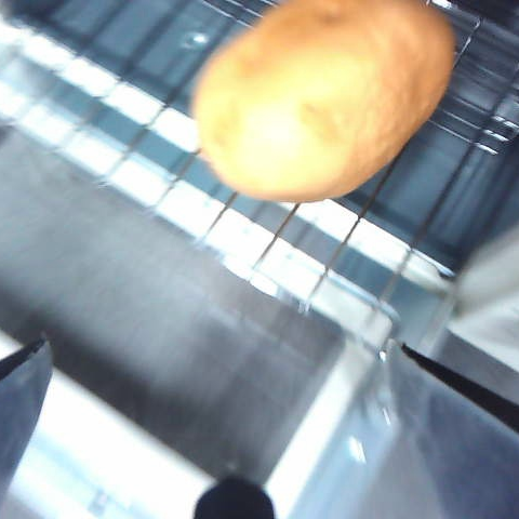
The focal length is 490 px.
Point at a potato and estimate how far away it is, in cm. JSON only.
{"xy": [317, 96], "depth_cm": 15.5}
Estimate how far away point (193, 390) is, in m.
0.240
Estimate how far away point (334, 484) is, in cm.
23.0
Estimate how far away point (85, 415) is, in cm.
10.5
